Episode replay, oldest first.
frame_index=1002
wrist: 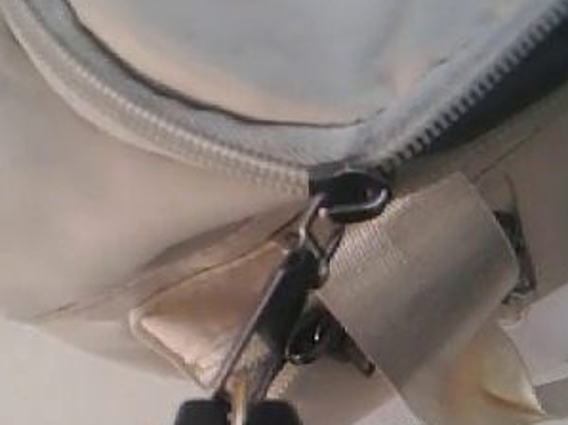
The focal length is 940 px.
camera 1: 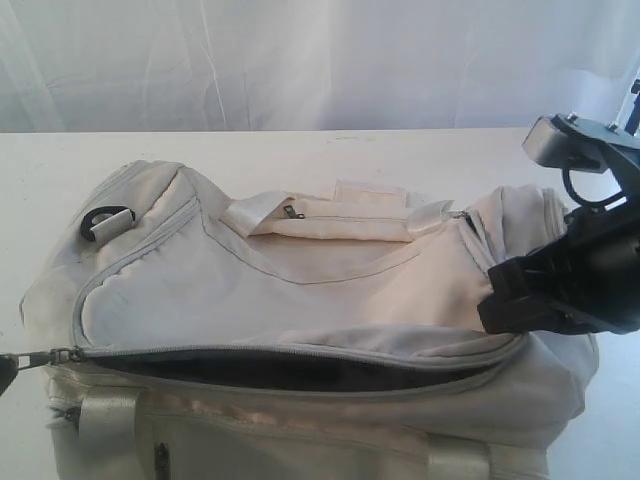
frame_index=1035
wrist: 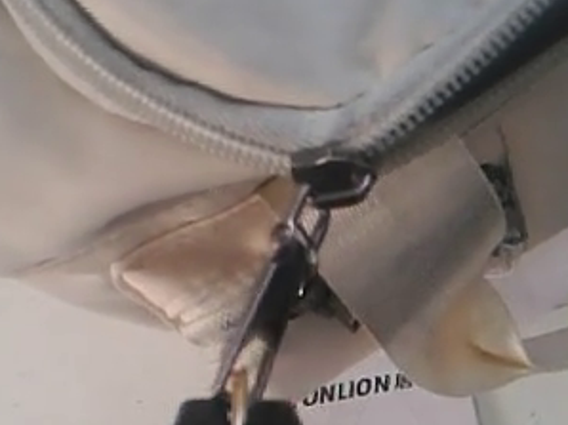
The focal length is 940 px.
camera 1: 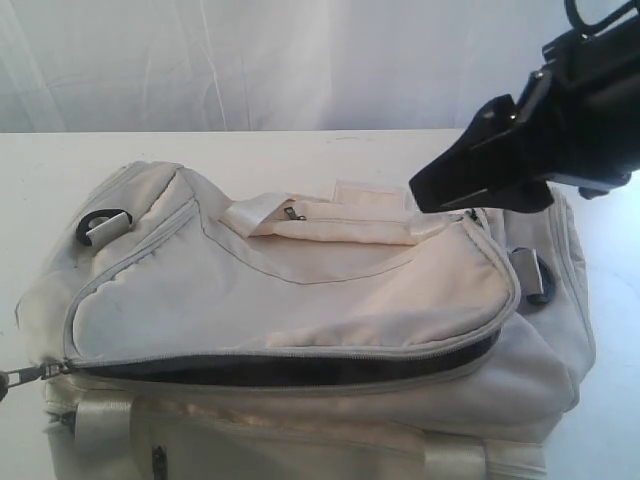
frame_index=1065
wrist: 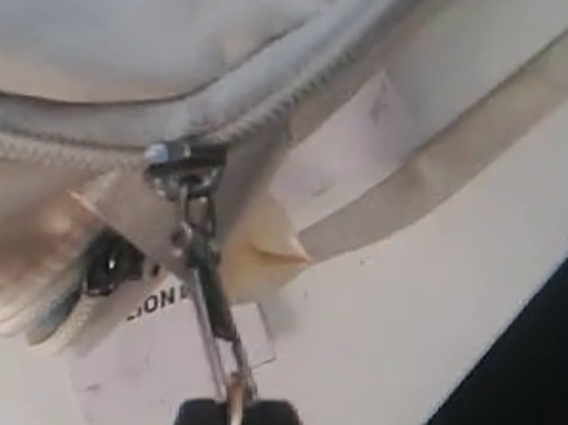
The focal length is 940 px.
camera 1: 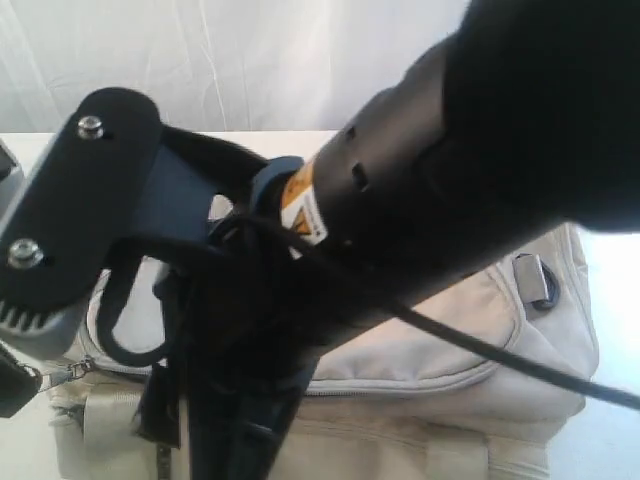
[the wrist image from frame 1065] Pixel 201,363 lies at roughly 31.8 centimetres from the camera.
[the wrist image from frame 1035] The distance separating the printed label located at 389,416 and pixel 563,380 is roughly 5.7 centimetres.
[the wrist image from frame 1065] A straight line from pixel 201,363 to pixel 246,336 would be 1.8 centimetres long.
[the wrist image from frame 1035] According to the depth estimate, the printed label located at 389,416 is 30.9 centimetres from the camera.
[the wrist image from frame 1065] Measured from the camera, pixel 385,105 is 32.9 centimetres away.
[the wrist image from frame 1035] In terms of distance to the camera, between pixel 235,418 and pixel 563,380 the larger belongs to pixel 563,380.
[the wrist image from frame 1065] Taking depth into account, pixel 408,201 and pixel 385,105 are 3.4 centimetres apart.
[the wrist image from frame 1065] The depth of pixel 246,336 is 32.2 centimetres.
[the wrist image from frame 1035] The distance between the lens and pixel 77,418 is 32.2 centimetres.
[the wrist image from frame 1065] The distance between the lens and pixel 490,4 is 33.3 centimetres.
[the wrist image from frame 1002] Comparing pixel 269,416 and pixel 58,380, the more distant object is pixel 58,380.
